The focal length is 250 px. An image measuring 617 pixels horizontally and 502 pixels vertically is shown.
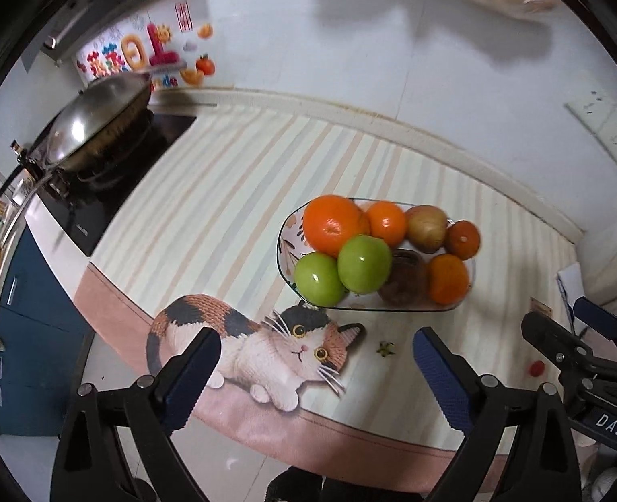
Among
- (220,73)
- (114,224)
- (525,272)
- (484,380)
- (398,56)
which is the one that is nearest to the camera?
(484,380)

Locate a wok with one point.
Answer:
(97, 121)

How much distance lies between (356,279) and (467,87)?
361 millimetres

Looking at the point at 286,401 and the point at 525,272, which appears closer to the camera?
the point at 286,401

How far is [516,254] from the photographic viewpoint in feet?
1.09

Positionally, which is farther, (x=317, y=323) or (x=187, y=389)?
(x=317, y=323)

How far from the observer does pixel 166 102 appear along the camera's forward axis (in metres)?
0.55

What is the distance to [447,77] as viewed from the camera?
27.6cm

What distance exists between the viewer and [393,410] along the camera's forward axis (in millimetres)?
245

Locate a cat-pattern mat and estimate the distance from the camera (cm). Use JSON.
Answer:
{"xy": [249, 347], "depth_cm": 28.5}

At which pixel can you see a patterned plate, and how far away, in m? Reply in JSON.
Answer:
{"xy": [280, 249], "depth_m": 0.311}

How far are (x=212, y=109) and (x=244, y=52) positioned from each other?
0.18 meters

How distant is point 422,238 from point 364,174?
16.5cm

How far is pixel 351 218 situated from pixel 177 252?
263mm

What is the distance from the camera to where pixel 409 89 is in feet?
1.09

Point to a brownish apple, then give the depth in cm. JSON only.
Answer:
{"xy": [426, 228], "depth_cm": 28.3}

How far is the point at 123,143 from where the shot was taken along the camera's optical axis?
1.201 ft

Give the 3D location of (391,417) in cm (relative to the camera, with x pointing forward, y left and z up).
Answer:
(24.1, -10.1, -20.5)

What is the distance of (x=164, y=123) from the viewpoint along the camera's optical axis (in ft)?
1.62

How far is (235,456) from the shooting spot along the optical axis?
2.563 feet

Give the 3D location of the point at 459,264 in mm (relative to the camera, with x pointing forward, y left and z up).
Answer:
(265, -187, -15)
